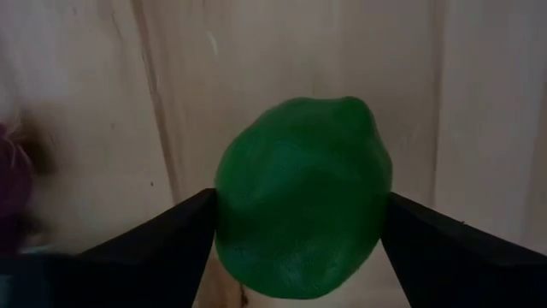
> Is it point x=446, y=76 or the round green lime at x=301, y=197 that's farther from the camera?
point x=446, y=76
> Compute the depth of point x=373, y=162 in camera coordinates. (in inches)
3.7 inches
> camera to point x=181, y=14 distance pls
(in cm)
12.3 centimeters
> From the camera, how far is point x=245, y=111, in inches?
5.3 inches
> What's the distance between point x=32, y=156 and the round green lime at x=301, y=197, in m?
0.147 meters
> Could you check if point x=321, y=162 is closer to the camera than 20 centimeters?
yes
